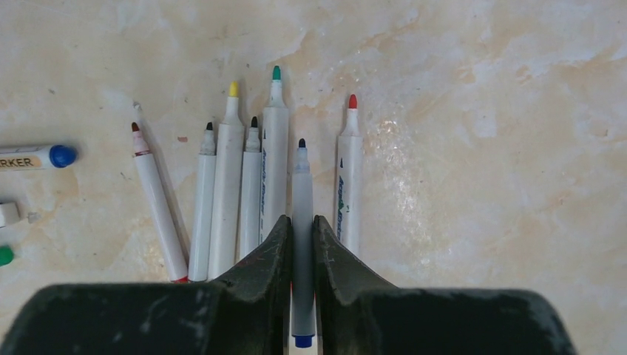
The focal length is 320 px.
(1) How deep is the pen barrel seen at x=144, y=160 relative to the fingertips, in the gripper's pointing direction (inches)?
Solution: 1.2 inches along the approach axis.
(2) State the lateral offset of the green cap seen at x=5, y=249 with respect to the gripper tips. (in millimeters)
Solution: Close to 161 millimeters left.
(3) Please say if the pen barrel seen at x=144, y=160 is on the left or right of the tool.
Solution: I'd say left.
